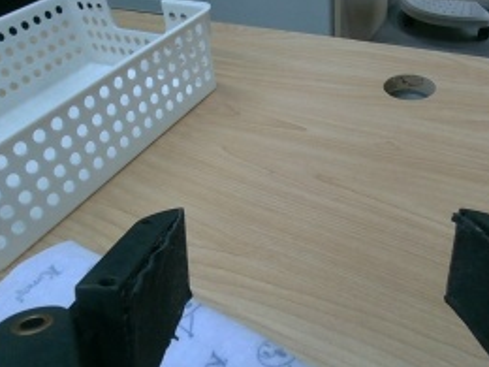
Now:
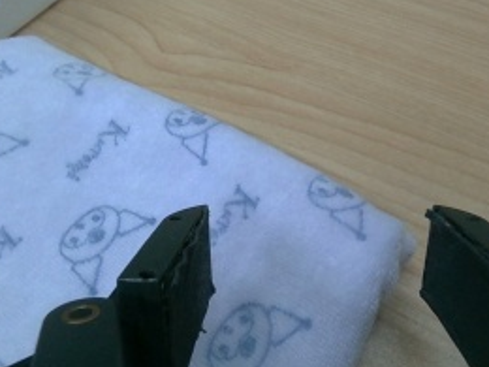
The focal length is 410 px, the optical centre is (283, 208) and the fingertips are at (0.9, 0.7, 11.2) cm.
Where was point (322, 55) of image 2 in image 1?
[270, 242]
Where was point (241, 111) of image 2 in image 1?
[215, 288]
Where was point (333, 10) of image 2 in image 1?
[277, 207]
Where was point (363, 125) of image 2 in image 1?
[299, 295]
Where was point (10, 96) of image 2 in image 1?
[59, 293]
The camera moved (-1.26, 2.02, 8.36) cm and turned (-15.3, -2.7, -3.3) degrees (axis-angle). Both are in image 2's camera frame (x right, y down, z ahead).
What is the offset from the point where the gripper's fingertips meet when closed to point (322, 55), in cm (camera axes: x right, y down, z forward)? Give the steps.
Same point in image 1: (270, 242)
Lens distortion: small
Corrected for the turn = (270, 242) rotated by (15.3, 2.7, 3.3) degrees = (291, 131)
Parallax in y = 131 - 55 = 76 px
Pixels from centre = 131 - 208 = -77 px
Depth = (focal length * move down - pixels from centre * move ahead) / parallax = (410 * 2.02 - (-77) * 8.36) / 76 = (828.2 - (-643.72)) / 76 = 1471.92 / 76 = 19.4 cm
Right of the camera = (x - centre x) * depth / focal length = (322 - 283) * 19.4 / 410 = 1.8 cm
Down from the camera = (y - centre y) * depth / focal length = (55 - 208) * 19.4 / 410 = -7.2 cm
Offset = (right, down, depth) - fingertips = (1.8, -7.2, 19.4) - (0.9, 0.7, 11.2) = (0.9, -7.9, 8.2) cm
If I closed now, would that point be between the fingertips? no
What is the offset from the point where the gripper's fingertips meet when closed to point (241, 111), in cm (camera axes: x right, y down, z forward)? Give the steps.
Same point in image 1: (215, 288)
Lens distortion: small
Corrected for the turn = (215, 288) rotated by (15.3, 2.7, 3.3) degrees = (234, 174)
Parallax in y = 174 - 111 = 63 px
Pixels from centre = 174 - 208 = -34 px
Depth = (focal length * move down - pixels from centre * move ahead) / parallax = (410 * 2.02 - (-34) * 8.36) / 63 = (828.2 - (-284.24)) / 63 = 1112.44 / 63 = 17.7 cm
Right of the camera = (x - centre x) * depth / focal length = (241 - 283) * 17.7 / 410 = -1.8 cm
Down from the camera = (y - centre y) * depth / focal length = (111 - 208) * 17.7 / 410 = -4.2 cm
Offset = (right, down, depth) - fingertips = (-1.8, -4.2, 17.7) - (0.9, 0.7, 11.2) = (-2.7, -4.9, 6.5) cm
If I closed now, would that point be between the fingertips? no
